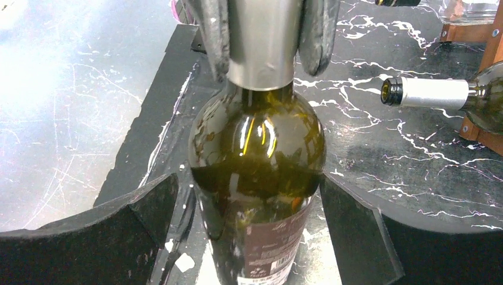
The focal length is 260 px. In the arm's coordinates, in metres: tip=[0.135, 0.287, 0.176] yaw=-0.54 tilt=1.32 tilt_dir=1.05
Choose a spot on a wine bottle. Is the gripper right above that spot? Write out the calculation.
Wine bottle: pixel (257, 152)
Going straight down, the gripper lands at: (248, 178)
Gap right in the image ≈ 0.007 m
Gap up in the image ≈ -0.006 m, after correcting for the viewing angle (in raw pixels, the point is above the landing spot)
Image right, in the arm's axes = (cos(yaw), sin(yaw)) = (cos(-0.54), sin(-0.54)) = (0.858, -0.514)
Image up, in the arm's axes = (-sin(yaw), cos(yaw)) = (0.514, 0.858)
Move = gap right * image right + gap up * image up = 0.007 * (0.858, -0.514) + (-0.006) * (0.514, 0.858) = (0.003, -0.009) m
New position = tip + move = (0.135, 0.287) + (0.003, -0.009) = (0.138, 0.278) m
Length of the move = sqrt(0.003^2 + (-0.009)^2) = 0.009 m
Lined up (within 0.02 m)? 0.009 < 0.02, so yes
